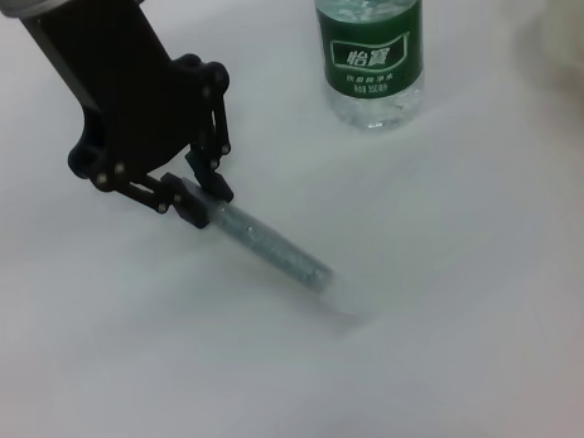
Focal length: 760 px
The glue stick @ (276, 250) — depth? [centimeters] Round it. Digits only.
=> 39
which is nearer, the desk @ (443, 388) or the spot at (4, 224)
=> desk @ (443, 388)
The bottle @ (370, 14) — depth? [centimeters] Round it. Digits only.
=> 40
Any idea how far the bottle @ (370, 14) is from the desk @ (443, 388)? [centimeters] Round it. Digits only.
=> 19
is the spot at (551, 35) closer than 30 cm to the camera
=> No
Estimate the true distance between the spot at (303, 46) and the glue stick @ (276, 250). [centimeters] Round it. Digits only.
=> 19
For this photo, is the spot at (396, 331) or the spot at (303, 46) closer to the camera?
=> spot at (396, 331)
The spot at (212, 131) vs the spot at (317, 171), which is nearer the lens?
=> spot at (212, 131)
